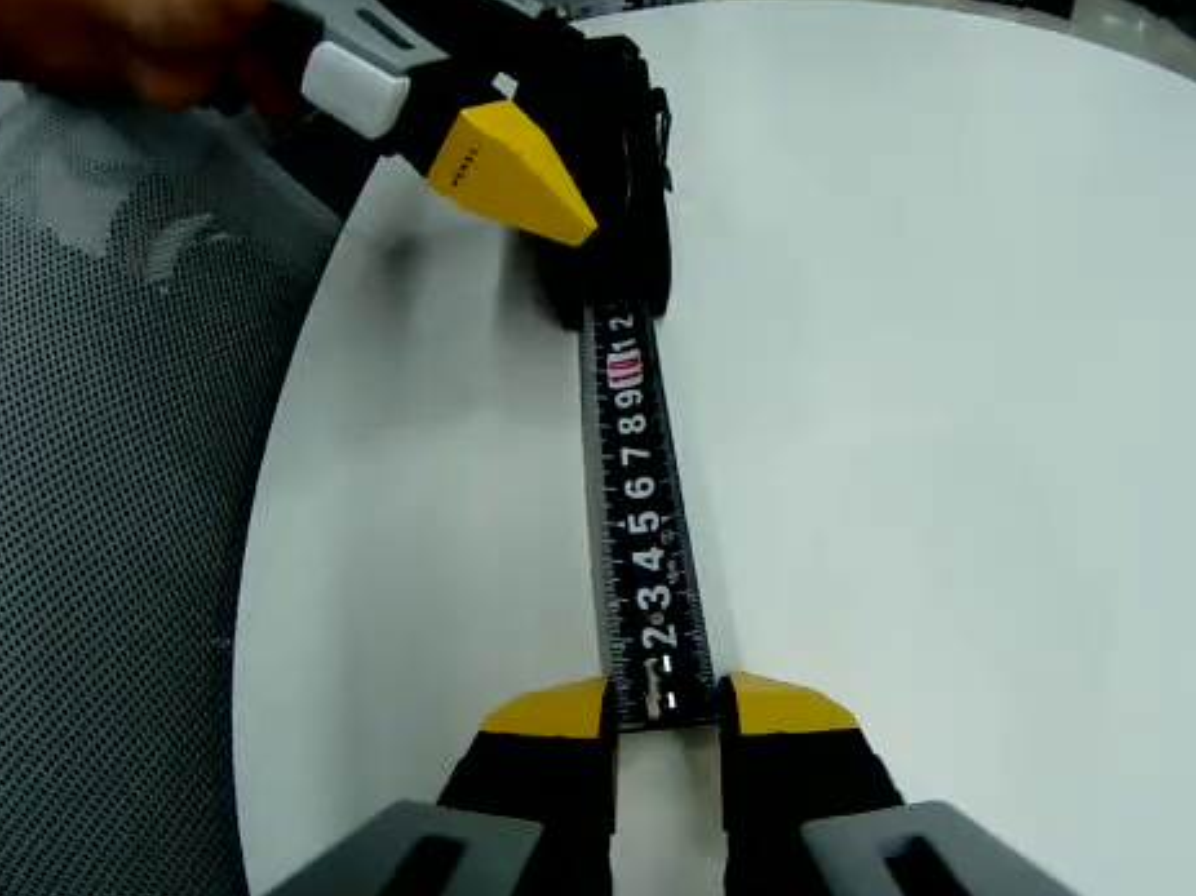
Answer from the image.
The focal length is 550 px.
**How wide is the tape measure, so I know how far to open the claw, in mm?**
approximately 24mm

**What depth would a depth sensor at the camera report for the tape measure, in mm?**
approximately 118mm

